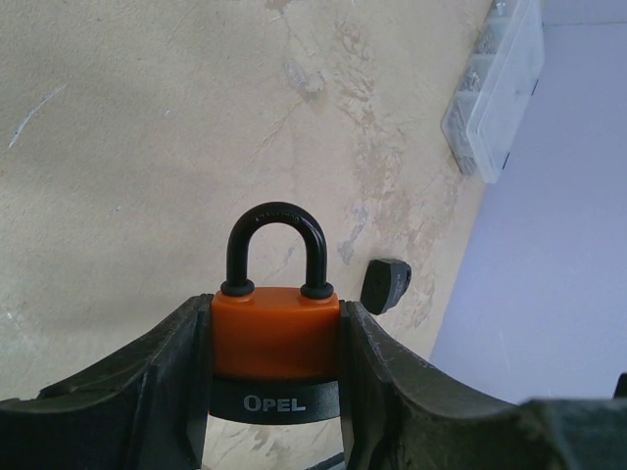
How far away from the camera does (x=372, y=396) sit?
0.081 m

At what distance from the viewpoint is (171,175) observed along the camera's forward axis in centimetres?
23.8

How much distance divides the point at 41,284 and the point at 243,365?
128mm

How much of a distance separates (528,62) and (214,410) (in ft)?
1.947

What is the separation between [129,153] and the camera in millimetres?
215

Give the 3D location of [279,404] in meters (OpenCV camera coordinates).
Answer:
(-0.011, 0.054, 0.133)

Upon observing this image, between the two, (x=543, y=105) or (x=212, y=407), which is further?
(x=543, y=105)

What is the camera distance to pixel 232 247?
0.133m

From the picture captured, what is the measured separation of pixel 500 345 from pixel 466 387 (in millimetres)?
670

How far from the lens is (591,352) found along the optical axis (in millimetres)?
603

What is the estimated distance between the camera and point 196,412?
0.363 feet

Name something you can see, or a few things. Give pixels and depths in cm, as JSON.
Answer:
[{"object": "padlock", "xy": [275, 333], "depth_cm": 12.9}, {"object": "key", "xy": [386, 284], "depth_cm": 43.3}]

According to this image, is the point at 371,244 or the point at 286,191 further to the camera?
the point at 371,244

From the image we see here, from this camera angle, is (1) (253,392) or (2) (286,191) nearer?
(1) (253,392)

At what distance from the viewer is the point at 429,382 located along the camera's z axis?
3.04 inches

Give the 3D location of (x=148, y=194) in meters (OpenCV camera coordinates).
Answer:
(-0.091, -0.022, 0.229)

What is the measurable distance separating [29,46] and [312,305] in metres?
0.159

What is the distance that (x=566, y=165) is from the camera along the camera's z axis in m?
0.671
